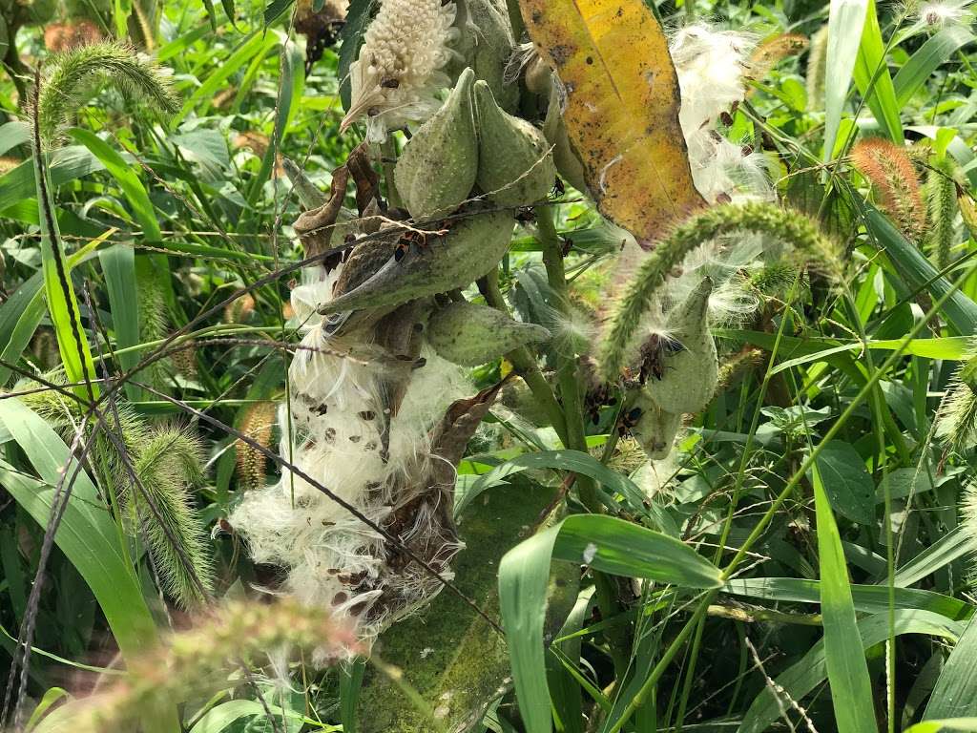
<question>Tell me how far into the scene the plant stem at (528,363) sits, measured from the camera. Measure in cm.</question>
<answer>That's 75.4 cm.</answer>
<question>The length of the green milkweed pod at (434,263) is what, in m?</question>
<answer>Approximately 0.090 m.</answer>
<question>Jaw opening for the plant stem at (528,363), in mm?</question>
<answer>Approximately 10 mm.</answer>
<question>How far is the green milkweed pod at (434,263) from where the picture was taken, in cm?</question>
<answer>Roughly 68.5 cm from the viewpoint.</answer>
